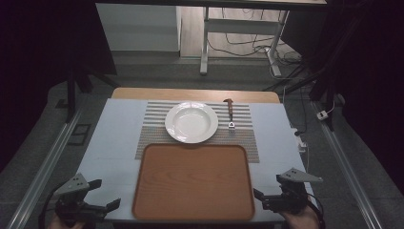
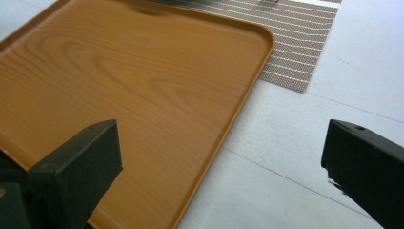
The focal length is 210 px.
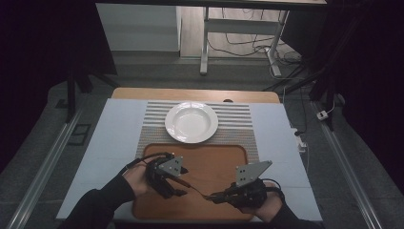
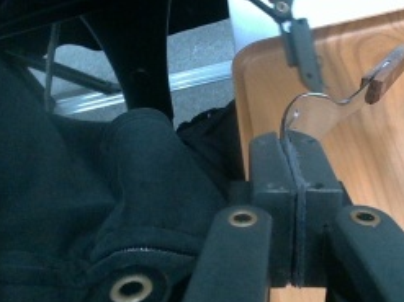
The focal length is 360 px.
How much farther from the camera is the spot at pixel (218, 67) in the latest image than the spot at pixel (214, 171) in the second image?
1.458m.

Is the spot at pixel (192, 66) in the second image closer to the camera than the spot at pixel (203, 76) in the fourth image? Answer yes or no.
Yes.

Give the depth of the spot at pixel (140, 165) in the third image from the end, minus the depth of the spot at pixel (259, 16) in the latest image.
-0.195m.

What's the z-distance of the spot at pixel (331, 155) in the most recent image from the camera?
~0.249m.

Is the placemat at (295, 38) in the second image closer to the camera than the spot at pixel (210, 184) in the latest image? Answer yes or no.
Yes.

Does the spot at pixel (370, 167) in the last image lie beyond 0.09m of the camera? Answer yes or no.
Yes.

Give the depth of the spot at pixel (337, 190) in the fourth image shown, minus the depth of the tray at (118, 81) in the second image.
-0.172m.

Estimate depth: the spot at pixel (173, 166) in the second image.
~0.186m.

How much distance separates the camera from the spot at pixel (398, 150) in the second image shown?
~0.067m.

